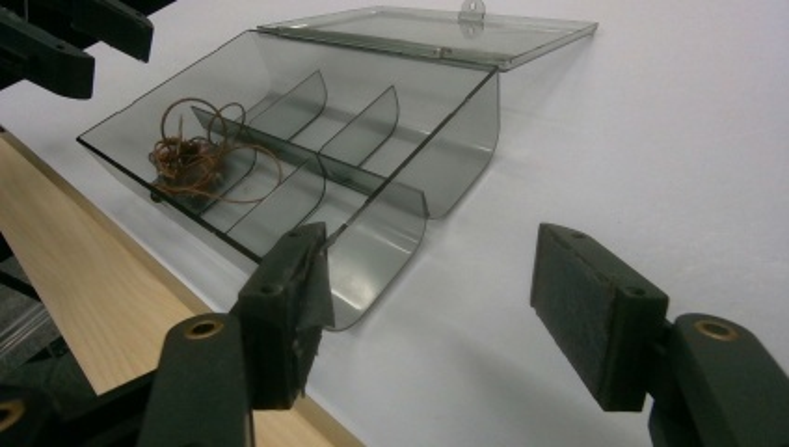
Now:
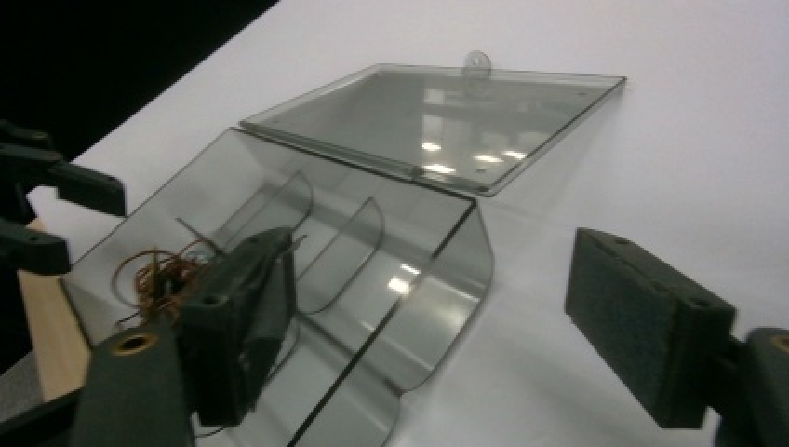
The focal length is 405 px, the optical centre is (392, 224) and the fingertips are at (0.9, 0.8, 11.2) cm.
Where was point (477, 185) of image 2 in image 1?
[500, 55]
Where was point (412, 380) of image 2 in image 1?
[435, 209]
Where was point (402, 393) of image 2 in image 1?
[427, 219]
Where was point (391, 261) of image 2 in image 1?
[403, 144]
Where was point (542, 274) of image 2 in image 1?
[534, 150]
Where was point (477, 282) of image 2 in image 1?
[484, 147]
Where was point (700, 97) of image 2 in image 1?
[653, 41]
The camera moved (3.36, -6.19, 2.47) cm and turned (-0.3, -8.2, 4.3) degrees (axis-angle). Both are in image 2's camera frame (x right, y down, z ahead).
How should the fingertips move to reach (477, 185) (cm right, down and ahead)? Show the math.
Same point in image 1: (500, 55)
Lens distortion: small
Without the rotation = (500, 55) rotated by (0.3, 8.2, -4.3) degrees = (551, 34)
Shift in y = 34 - 185 = -151 px
Pixels from centre = 34 - 224 = -190 px
Depth = (focal length * move down - pixels from centre * move ahead) / shift = (405 * (-6.19) - (-190) * 2.47) / (-151) = (-2506.95 - (-469.3)) / (-151) = -2037.65 / (-151) = 13.5 cm
Right of the camera = (x - centre x) * depth / focal length = (477 - 392) * 13.5 / 405 = 2.8 cm
Down from the camera = (y - centre y) * depth / focal length = (185 - 224) * 13.5 / 405 = -1.3 cm
Offset = (right, down, depth) - fingertips = (2.8, -1.3, 13.5) - (0.9, 0.8, 11.2) = (1.9, -2.1, 2.3) cm
Between the fingers? no
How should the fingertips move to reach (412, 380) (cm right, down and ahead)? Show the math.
Same point in image 1: (435, 209)
Lens distortion: small
Without the rotation = (435, 209) rotated by (0.3, 8.2, -4.3) degrees = (494, 201)
Shift in y = 201 - 380 = -179 px
Pixels from centre = 201 - 224 = -23 px
Depth = (focal length * move down - pixels from centre * move ahead) / shift = (405 * (-6.19) - (-23) * 2.47) / (-179) = (-2506.95 - (-56.81)) / (-179) = -2450.14 / (-179) = 13.7 cm
Right of the camera = (x - centre x) * depth / focal length = (412 - 392) * 13.7 / 405 = 0.7 cm
Down from the camera = (y - centre y) * depth / focal length = (380 - 224) * 13.7 / 405 = 5.3 cm
Offset = (right, down, depth) - fingertips = (0.7, 5.3, 13.7) - (0.9, 0.8, 11.2) = (-0.2, 4.5, 2.5) cm
Between the fingers? no
